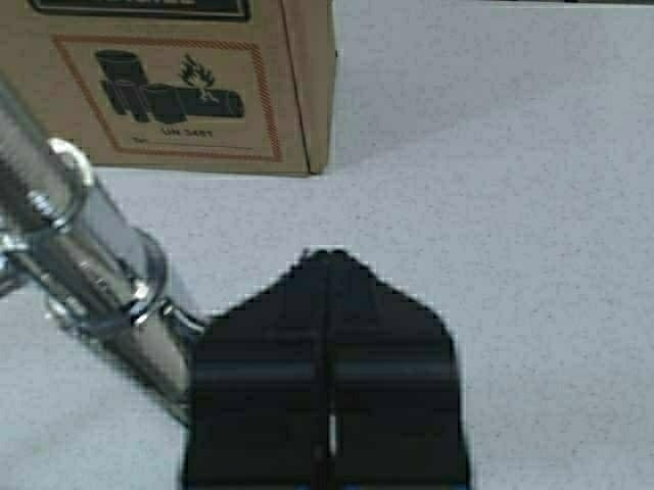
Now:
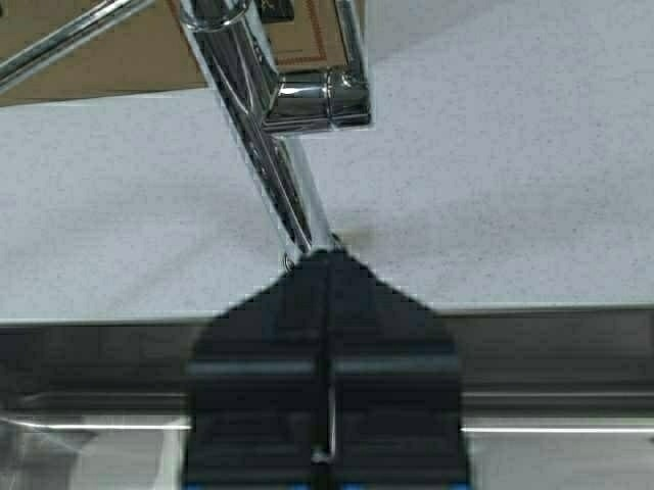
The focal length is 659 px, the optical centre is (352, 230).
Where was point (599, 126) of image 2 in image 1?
[605, 300]
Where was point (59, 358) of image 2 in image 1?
out of view
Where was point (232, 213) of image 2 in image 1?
hidden
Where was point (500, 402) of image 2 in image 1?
out of view
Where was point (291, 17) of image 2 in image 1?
[241, 116]
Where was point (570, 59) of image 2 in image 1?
[577, 200]
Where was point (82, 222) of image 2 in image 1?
out of view
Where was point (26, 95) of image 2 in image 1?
out of view
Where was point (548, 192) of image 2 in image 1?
[538, 388]
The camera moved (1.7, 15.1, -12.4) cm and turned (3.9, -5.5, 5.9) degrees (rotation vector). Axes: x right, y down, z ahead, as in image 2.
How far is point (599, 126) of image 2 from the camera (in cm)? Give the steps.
Match in image 1: (605, 300)
Lens distortion: small
Corrected for the turn = (605, 300) rotated by (-3.9, 5.5, -5.9) degrees = (692, 319)
Shift in y = 319 − 126 = 193 px
Pixels from centre = 319 − 230 = 89 px
Depth = (focal length × move down − pixels from centre × move ahead) / shift = (659 × 15.1 − 89 × (-12.4)) / 193 = (9950.9 − (-1103.6)) / 193 = 11054.5 / 193 = 57.3 cm
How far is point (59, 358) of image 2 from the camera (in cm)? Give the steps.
Match in image 1: out of view, so can't triangulate
Estimated depth ≈ 61.6 cm
